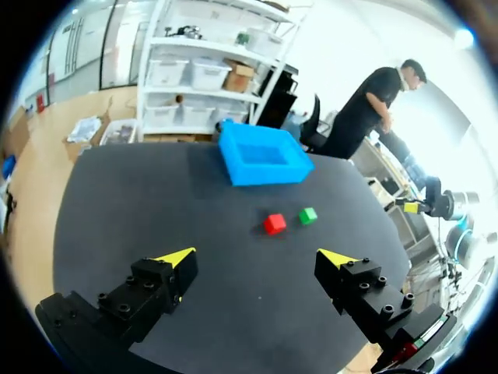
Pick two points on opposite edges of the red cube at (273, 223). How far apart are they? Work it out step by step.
Actual size ≈ 4.7 cm
Edge pixels: (263, 228), (284, 219)
Size in the image = sqrt((284 - 263)^2 + (228 - 219)^2) = 23 px
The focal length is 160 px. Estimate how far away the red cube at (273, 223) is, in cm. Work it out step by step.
Depth = focal length * actual size / size in the image = 160 * 4.7 / 23 = 32.7 cm
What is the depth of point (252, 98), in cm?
133.7
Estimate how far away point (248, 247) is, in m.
0.296
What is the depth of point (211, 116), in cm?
137.7
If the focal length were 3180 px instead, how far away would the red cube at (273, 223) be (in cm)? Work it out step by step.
Depth = focal length * actual size / size in the image = 3180 * 4.7 / 23 = 649.8 cm
